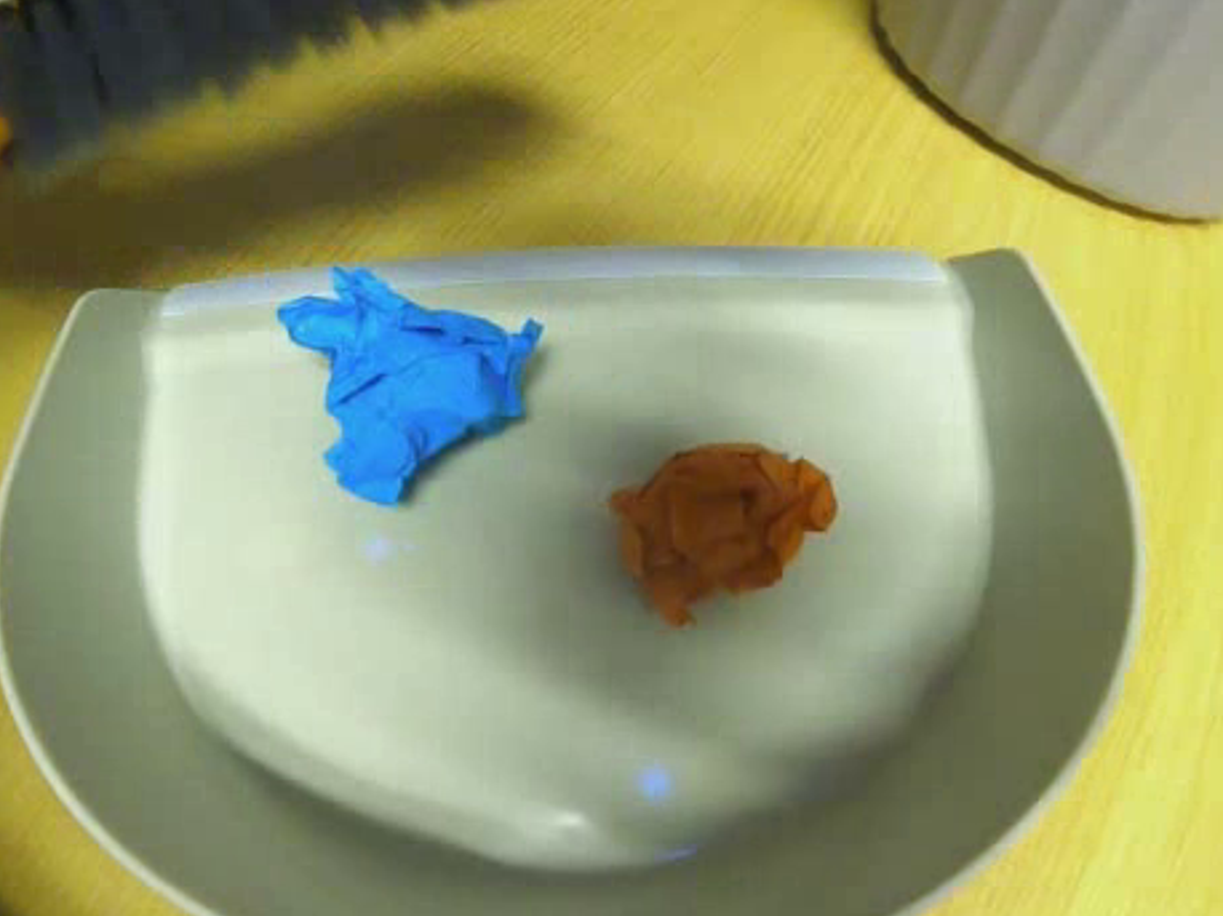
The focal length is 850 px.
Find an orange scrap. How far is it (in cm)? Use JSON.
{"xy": [730, 506], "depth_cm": 16.3}
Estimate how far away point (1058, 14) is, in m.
0.175
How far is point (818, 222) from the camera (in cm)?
24.3
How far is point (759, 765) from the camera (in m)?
0.154
